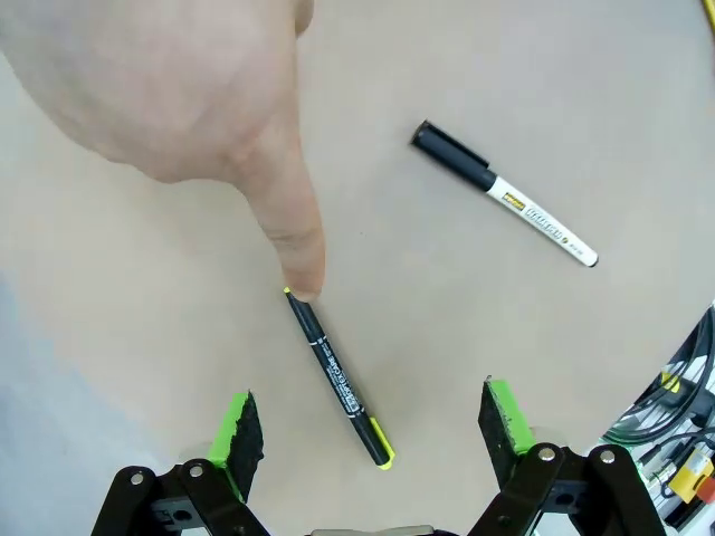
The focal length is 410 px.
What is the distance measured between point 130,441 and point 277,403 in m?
0.122

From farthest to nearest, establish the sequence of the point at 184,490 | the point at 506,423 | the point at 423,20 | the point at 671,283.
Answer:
the point at 671,283 → the point at 423,20 → the point at 506,423 → the point at 184,490

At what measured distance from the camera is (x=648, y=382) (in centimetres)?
25.2

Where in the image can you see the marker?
[504,192]

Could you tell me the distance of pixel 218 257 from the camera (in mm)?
222

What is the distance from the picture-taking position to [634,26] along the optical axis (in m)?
0.203

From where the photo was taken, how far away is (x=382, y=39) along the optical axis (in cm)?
20.4

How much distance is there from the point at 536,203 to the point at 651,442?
1.361 feet

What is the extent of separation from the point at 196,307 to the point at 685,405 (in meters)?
0.578

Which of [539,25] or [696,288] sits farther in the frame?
[696,288]

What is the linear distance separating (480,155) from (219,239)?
0.515 ft

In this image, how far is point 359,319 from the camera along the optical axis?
23.2 cm

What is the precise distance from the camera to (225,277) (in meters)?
0.225

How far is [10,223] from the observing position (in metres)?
0.212

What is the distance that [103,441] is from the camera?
24.3 cm

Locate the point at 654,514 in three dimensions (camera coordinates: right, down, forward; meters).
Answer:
(0.069, 0.056, 0.062)

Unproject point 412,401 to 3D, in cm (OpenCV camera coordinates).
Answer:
(3.5, 8.1, 24.3)

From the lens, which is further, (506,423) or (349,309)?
(349,309)

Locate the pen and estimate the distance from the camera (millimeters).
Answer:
(339, 381), 228 millimeters
